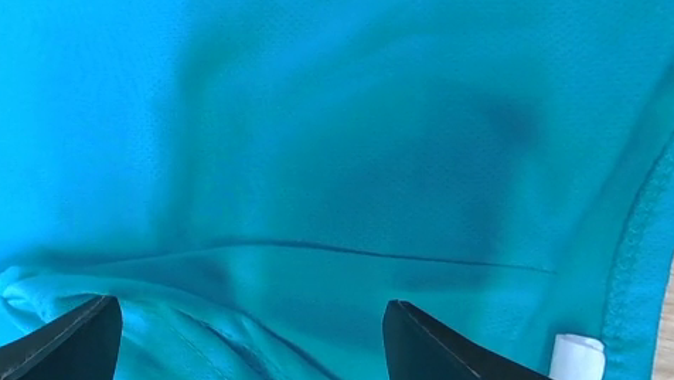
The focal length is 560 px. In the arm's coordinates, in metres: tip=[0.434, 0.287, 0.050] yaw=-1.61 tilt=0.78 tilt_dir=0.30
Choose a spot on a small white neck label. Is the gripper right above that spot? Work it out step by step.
Small white neck label: at (575, 360)
Going straight down, the gripper lands at: (271, 298)
Error right in the picture ≈ 0.084 m
Error up in the picture ≈ -0.011 m
Picture right, in the arm's axes = (cos(yaw), sin(yaw)) = (cos(-1.61), sin(-1.61)) = (-0.039, -0.999)
Picture up, in the arm's axes = (-sin(yaw), cos(yaw)) = (0.999, -0.039)
Move = error right × picture right + error up × picture up = 0.084 × (-0.039, -0.999) + (-0.011) × (0.999, -0.039) = (-0.014, -0.083) m
Goal = tip + move = (0.434, 0.287) + (-0.014, -0.083) = (0.420, 0.204) m
Length of the move = √((-0.014)² + (-0.083)²) = 0.084 m
Lined up (within 0.02 m)? 0.084 ≥ 0.02, so no
